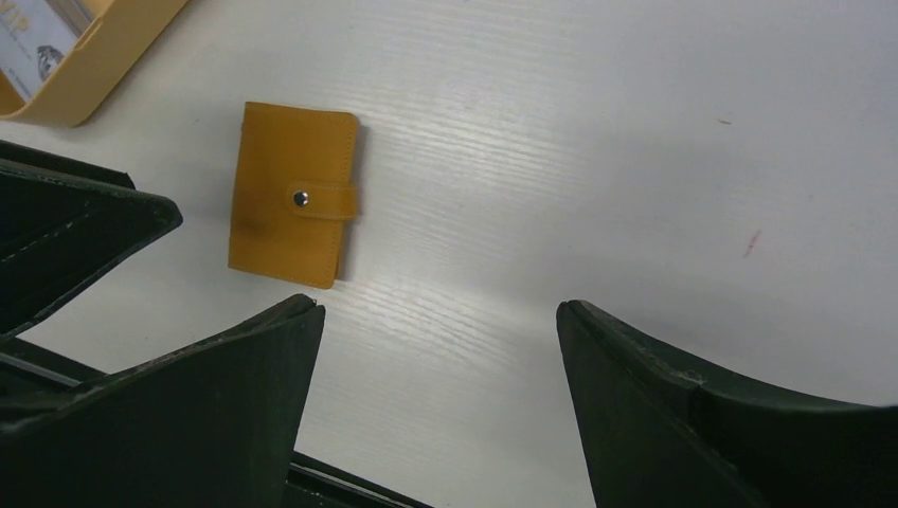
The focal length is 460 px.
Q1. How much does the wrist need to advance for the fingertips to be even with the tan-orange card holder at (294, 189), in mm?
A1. 120 millimetres

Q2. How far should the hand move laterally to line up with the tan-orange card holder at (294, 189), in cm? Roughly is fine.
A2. 9 centimetres left

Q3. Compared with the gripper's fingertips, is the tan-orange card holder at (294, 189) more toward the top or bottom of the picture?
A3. top

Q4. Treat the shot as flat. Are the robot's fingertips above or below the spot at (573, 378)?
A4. above

